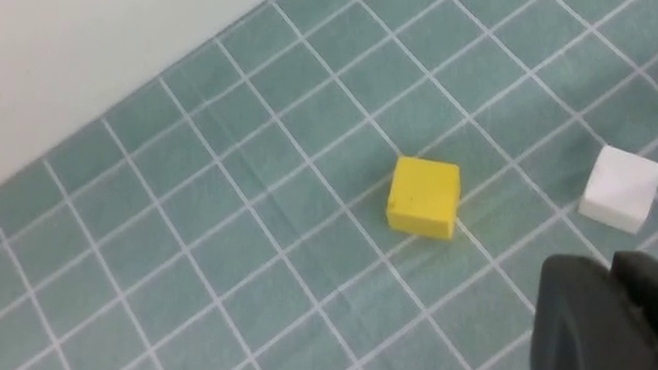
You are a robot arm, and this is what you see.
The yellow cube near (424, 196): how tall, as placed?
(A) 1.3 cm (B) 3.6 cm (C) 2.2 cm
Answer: B
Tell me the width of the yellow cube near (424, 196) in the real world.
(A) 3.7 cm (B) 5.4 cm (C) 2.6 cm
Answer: A
